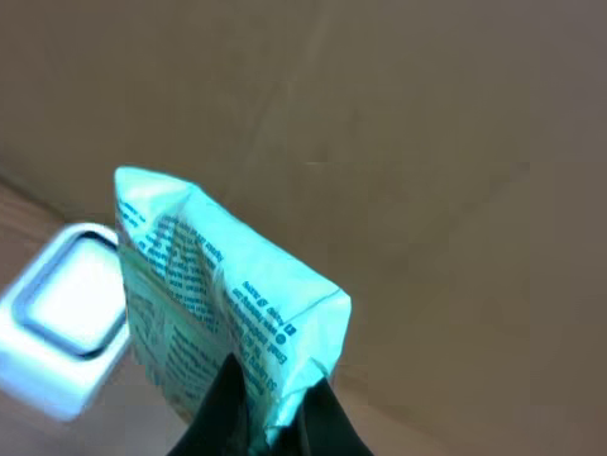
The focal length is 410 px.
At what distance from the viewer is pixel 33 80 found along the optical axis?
1.026ft

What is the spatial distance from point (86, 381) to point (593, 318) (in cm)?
36.4

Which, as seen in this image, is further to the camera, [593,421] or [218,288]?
[593,421]

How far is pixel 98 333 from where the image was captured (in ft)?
0.967

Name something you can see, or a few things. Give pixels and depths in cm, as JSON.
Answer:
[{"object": "brown cardboard wall", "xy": [453, 151], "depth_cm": 24.7}, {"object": "mint-green packet", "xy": [219, 316], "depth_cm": 9.2}]

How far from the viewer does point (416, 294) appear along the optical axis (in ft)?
1.107

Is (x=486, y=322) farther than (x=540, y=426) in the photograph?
No

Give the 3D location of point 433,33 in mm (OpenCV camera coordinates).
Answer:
(65, -98, 208)

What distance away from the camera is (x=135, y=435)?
328 millimetres

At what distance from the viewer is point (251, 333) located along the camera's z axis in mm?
80

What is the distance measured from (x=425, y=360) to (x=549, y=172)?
0.725 feet

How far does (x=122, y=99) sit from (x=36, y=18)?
7.6cm

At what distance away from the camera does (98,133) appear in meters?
0.327

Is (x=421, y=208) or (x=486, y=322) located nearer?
(x=421, y=208)

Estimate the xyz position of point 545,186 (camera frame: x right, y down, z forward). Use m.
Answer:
(0.141, -0.024, 0.245)

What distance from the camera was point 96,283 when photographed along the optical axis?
30.5cm

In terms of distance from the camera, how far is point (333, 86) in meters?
0.242

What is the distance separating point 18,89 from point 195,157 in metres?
0.165
